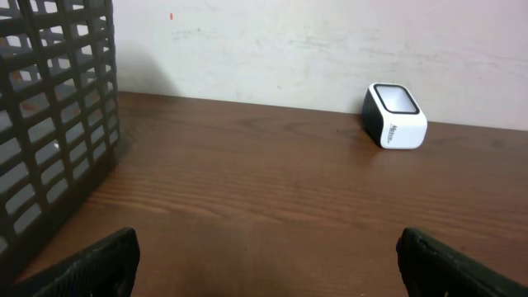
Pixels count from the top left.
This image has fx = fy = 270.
Measured against the claw, the grey slatted basket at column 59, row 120 lies left.
Looking down the gripper's axis, the fingertips are behind the grey slatted basket by 0.16 m.
